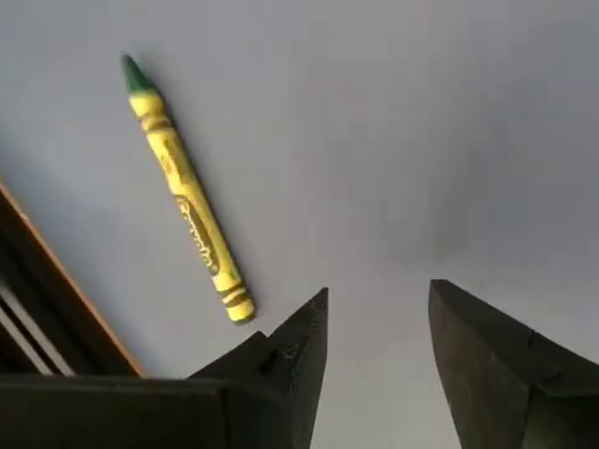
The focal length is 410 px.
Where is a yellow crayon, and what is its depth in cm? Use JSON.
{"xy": [146, 100], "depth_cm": 13.6}
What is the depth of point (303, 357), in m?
0.07
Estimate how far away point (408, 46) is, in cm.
10.4
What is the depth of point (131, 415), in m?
0.04
